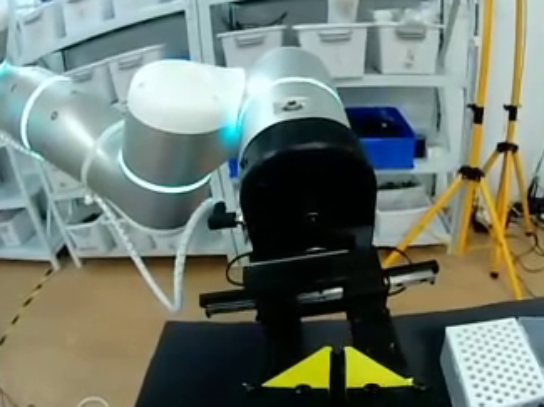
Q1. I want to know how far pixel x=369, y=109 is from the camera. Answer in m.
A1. 1.91 m

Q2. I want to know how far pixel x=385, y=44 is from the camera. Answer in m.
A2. 1.29 m

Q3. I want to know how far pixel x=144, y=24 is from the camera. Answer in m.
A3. 1.79 m

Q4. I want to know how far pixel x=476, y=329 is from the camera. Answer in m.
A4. 0.36 m

